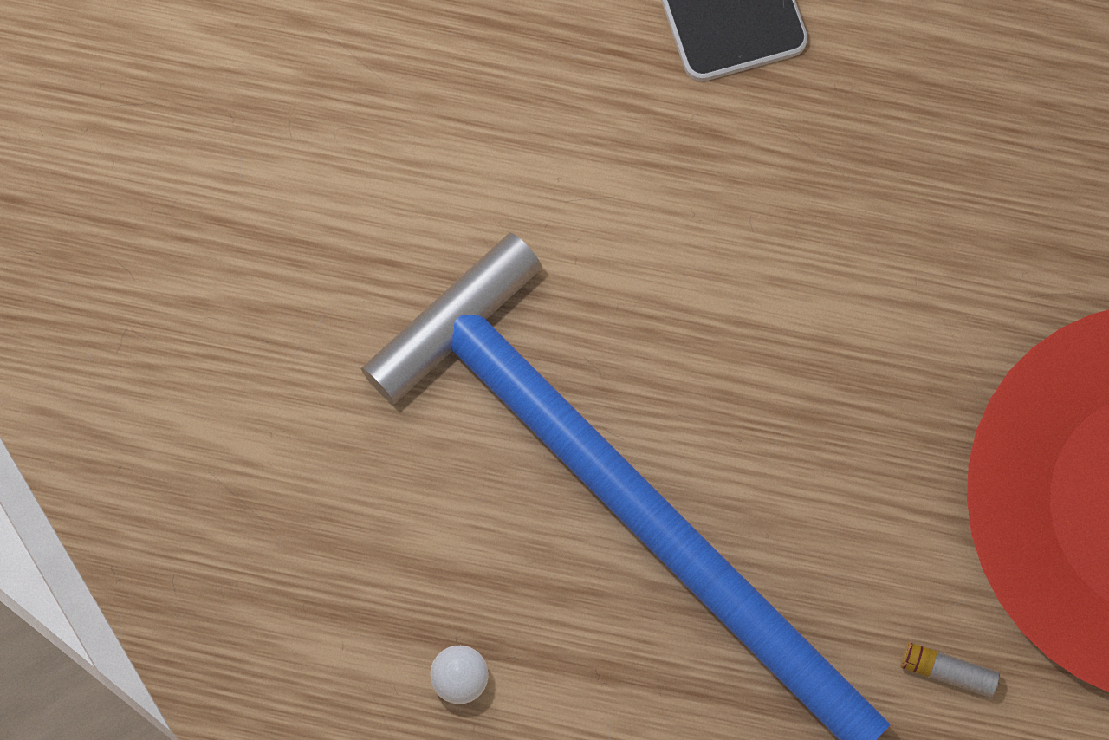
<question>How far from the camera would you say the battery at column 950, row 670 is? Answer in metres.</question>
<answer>Approximately 1.24 m.</answer>
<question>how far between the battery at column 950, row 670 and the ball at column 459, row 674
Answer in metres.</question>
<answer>Just about 0.26 m.</answer>
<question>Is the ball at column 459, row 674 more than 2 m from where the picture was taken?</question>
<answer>No.</answer>
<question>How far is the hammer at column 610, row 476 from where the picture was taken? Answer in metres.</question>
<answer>Looks like 1.25 m.</answer>
